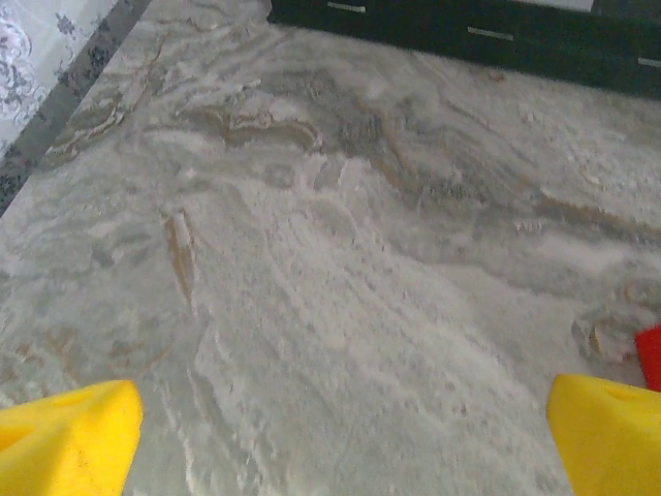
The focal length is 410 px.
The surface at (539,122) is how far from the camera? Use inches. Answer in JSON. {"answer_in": 8.1}
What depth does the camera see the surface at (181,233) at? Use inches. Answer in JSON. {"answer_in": 8.1}
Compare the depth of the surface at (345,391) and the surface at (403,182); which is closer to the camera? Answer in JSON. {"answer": "surface at (345,391)"}
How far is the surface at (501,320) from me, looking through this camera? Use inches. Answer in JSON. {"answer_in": 6.7}
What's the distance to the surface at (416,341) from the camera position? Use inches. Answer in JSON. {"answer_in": 6.7}
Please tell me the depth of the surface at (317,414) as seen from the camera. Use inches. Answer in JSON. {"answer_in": 6.5}
